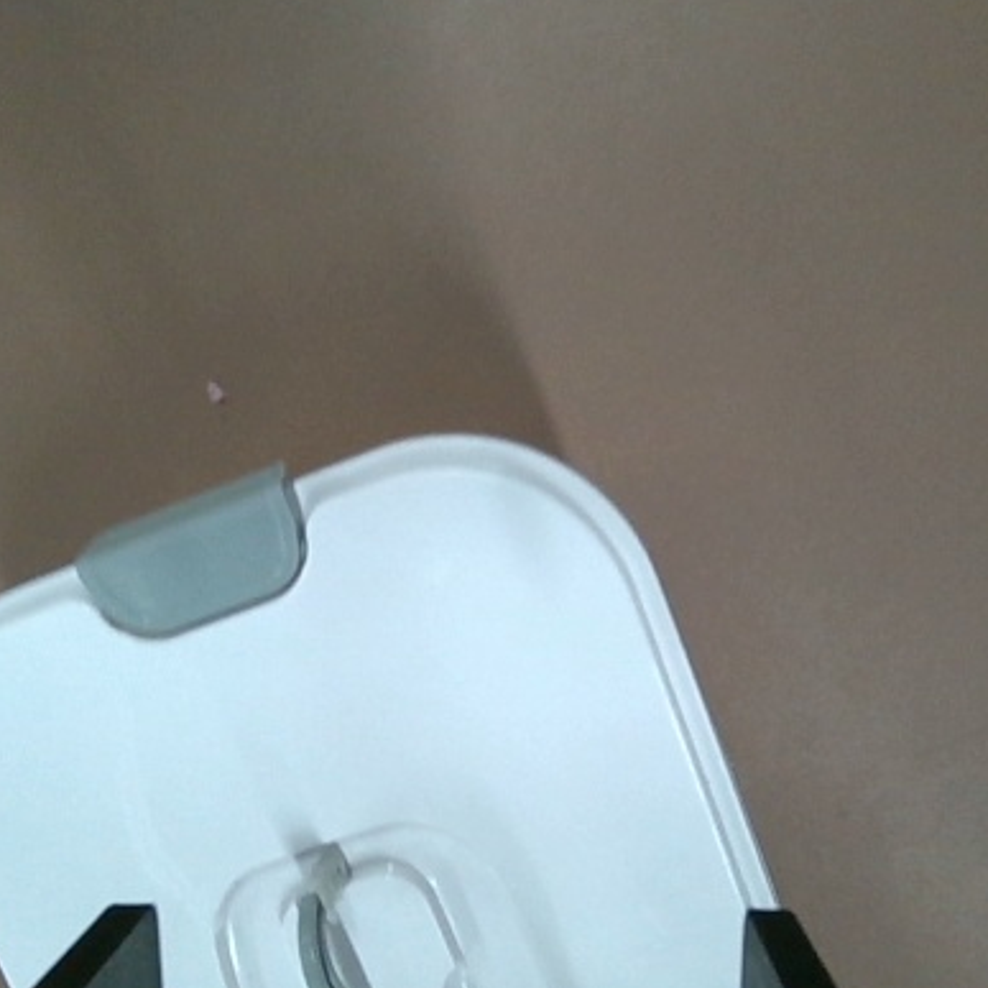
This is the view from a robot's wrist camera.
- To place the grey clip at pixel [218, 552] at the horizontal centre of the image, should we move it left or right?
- Right
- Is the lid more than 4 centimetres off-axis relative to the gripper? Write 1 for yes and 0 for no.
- 0
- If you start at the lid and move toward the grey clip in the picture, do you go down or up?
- Up
